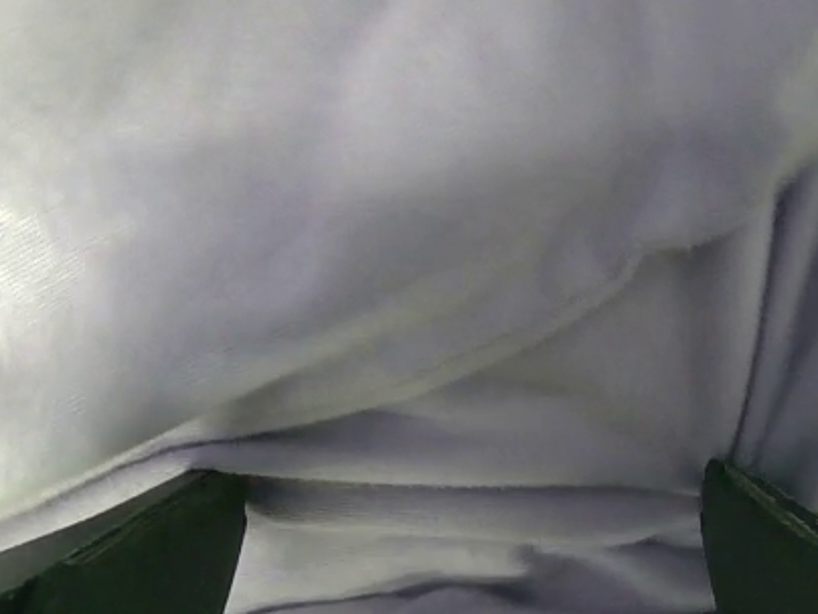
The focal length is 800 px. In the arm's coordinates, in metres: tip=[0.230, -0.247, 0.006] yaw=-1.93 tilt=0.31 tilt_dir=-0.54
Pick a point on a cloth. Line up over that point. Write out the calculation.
Cloth: pixel (446, 213)
Where the gripper would land: (471, 474)
Gap right in the picture ≈ -0.003 m
Gap up in the picture ≈ 0.054 m
Picture right, in the arm's axes = (cos(yaw), sin(yaw)) = (cos(-1.93), sin(-1.93)) = (-0.352, -0.936)
Picture up, in the arm's axes = (-sin(yaw), cos(yaw)) = (0.936, -0.352)
Move = gap right × picture right + gap up × picture up = -0.003 × (-0.352, -0.936) + 0.054 × (0.936, -0.352) = (0.052, -0.016) m
New position = tip + move = (0.230, -0.247) + (0.052, -0.016) = (0.282, -0.263) m
Distance to move = √(0.052² + (-0.016)²) = 0.054 m
Lined up before moving (within 0.02 m)? 0.054 ≥ 0.02, so no
